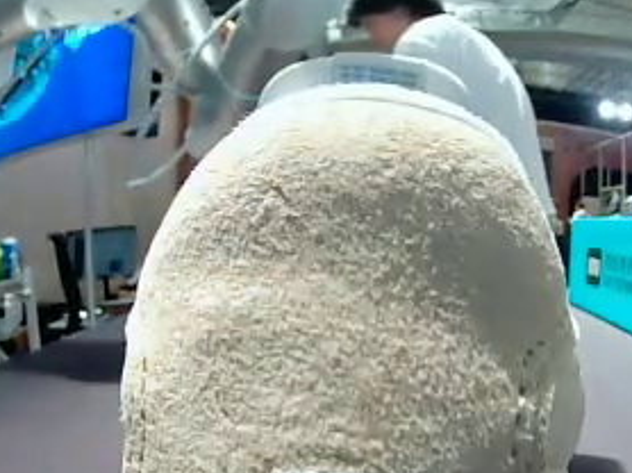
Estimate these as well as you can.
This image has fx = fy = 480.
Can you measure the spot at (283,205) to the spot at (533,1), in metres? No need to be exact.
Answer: 6.64 m
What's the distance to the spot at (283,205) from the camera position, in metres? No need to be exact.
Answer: 0.07 m
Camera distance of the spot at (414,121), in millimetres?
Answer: 77 mm
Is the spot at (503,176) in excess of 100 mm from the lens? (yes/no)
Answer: No
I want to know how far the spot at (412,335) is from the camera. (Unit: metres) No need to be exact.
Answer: 0.06 m
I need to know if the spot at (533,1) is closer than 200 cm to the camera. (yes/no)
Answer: No
